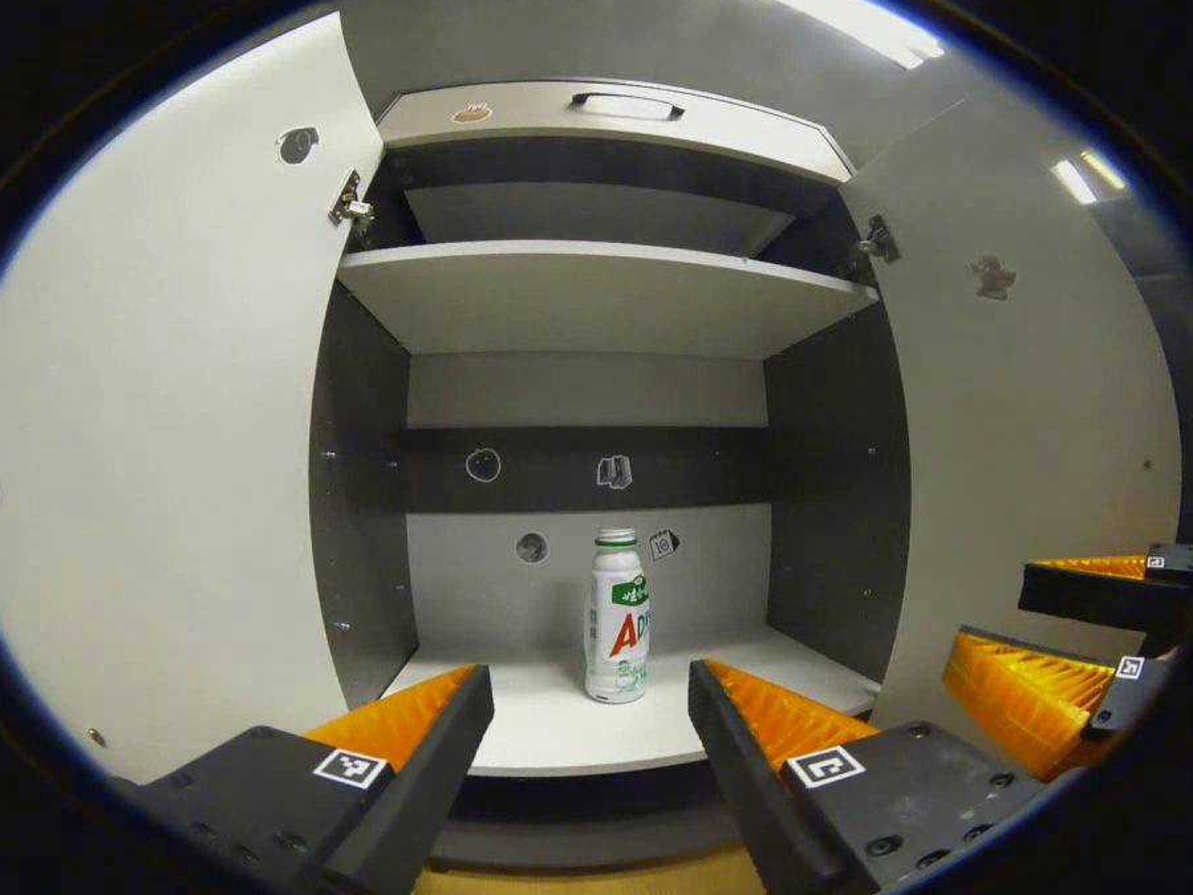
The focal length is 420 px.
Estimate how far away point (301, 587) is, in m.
0.22
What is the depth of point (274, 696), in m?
0.15
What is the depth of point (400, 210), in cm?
35.7
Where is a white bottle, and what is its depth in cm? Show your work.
Pixel: (619, 623)
Opposite edges: (584, 615), (652, 618)
Size in pixels = √((652 - 584)² + (618 - 615)²) = 68 px
Real size ≈ 6.5 cm
Distance = focal length × real size / size in pixels = 420 × 6.5 / 68 = 40.1 cm
